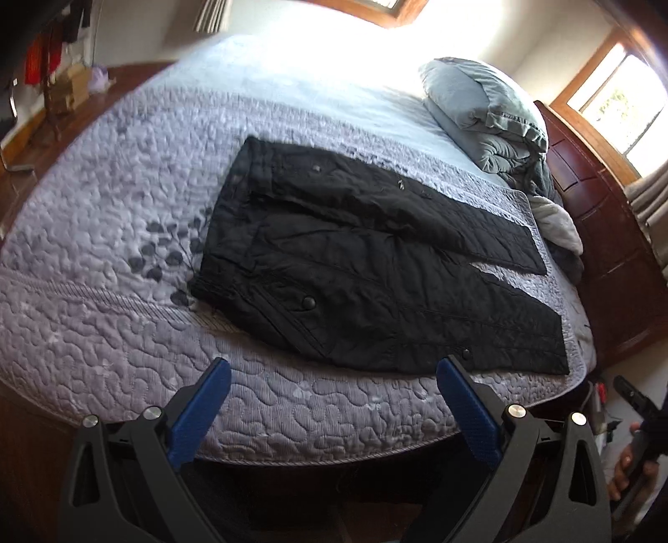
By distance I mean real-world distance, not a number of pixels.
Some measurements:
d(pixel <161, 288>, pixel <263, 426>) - 184 mm
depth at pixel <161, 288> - 237 mm
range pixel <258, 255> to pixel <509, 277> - 611 mm
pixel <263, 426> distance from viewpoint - 222 mm
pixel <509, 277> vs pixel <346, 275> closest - pixel <346, 275>
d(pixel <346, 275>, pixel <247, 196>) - 182 mm
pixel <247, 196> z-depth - 341 mm
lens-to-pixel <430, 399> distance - 316 mm
